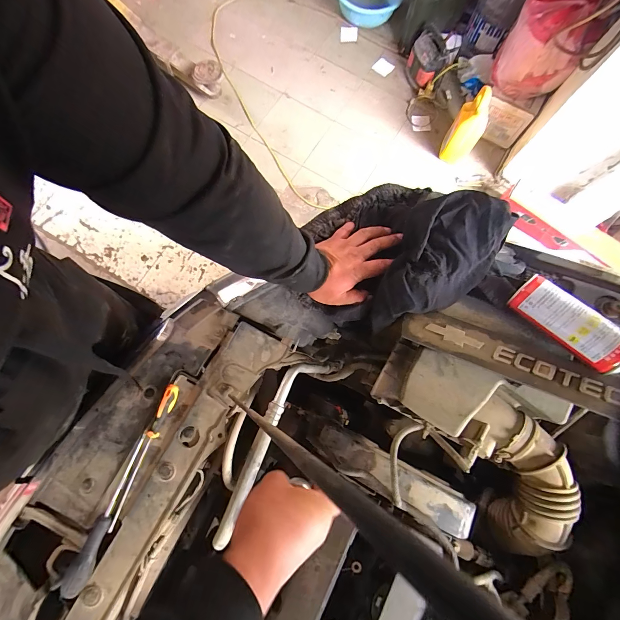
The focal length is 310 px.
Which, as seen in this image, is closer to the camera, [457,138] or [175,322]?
[175,322]

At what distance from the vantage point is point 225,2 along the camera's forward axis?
5.640 ft

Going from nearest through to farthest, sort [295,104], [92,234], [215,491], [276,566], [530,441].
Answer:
[276,566]
[530,441]
[215,491]
[92,234]
[295,104]

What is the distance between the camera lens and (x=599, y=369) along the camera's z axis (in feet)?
1.432

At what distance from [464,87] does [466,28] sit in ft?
0.931

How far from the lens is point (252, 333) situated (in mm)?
539

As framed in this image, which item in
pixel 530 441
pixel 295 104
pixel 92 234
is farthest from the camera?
pixel 295 104

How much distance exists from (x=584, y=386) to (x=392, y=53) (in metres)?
1.825

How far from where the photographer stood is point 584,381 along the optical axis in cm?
44.4

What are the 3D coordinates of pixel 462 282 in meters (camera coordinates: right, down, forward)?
(0.249, -0.045, 0.510)

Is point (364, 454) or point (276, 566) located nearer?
point (276, 566)

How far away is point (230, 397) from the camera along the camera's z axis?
20.20 inches

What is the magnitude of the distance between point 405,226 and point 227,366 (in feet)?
1.271

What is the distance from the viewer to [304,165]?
1.441m

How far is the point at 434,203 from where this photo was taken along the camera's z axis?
515mm

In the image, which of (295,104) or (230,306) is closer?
(230,306)

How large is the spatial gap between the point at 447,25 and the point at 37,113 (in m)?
2.024

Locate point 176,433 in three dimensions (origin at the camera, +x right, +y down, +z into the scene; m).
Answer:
(-0.216, 0.200, 0.507)

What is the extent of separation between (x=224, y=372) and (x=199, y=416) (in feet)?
0.263

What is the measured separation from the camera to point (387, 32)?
5.176 feet

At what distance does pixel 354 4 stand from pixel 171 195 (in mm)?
1946

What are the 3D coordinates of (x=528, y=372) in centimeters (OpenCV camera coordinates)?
(31.6, 9.0, 45.1)

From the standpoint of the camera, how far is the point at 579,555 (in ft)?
1.959
